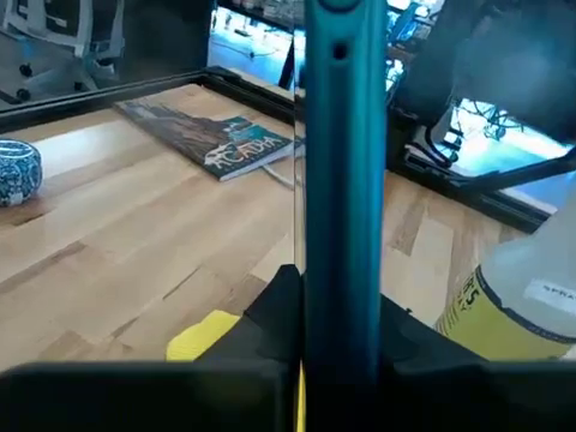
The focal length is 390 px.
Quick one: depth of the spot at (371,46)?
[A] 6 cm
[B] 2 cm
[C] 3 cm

[A]

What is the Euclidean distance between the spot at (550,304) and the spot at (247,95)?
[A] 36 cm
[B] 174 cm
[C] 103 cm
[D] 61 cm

[D]

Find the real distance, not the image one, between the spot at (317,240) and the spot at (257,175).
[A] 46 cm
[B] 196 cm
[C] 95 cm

[A]

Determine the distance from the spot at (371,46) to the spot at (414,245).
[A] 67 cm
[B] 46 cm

[B]

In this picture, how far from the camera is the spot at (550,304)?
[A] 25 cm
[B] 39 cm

[A]

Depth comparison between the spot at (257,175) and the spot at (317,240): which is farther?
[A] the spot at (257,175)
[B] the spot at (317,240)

[A]

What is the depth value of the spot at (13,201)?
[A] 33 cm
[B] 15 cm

[A]

